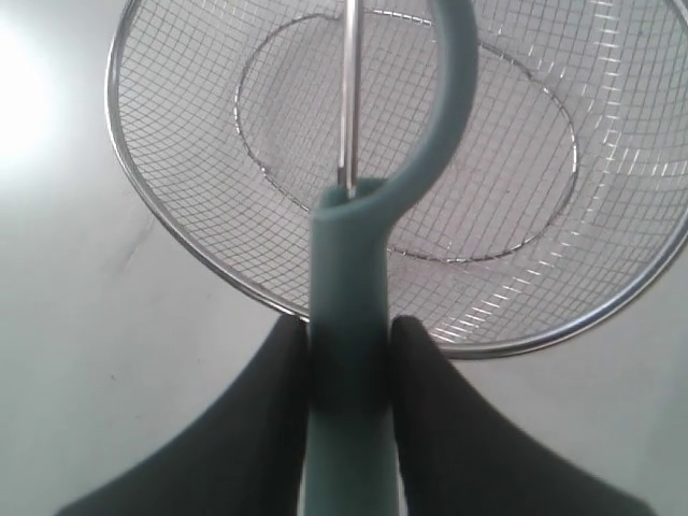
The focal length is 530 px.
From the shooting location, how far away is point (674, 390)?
0.755ft

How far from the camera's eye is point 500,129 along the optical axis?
27.5 cm

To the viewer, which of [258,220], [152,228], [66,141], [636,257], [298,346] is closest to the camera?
[298,346]

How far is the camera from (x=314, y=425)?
0.111 meters

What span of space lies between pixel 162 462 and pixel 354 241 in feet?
0.179

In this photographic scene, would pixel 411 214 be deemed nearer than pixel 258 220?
Yes

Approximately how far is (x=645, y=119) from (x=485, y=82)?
7.8 centimetres

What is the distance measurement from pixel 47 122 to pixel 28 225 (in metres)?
0.081

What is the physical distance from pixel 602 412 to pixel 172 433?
0.238 metres

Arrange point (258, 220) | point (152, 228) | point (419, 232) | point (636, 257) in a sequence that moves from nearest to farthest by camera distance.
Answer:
point (636, 257) < point (419, 232) < point (258, 220) < point (152, 228)

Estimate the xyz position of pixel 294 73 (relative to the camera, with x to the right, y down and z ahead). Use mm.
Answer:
(-30, -100, 328)

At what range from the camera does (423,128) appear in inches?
11.43

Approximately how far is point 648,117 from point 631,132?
0.034 ft

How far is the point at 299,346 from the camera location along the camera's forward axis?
10.6 cm

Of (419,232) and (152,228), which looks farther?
(152,228)

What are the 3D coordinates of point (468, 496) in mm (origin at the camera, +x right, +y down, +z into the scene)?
(15, 31, 63)

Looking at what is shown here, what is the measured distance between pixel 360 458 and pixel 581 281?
0.153m

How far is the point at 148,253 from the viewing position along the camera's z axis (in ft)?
1.154

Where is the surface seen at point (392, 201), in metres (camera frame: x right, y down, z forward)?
(0.010, -0.007, 0.109)

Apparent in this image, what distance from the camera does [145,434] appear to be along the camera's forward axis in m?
0.331

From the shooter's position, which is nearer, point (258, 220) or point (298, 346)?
point (298, 346)

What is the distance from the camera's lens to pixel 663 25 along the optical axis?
234 millimetres

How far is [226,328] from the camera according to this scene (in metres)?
0.320
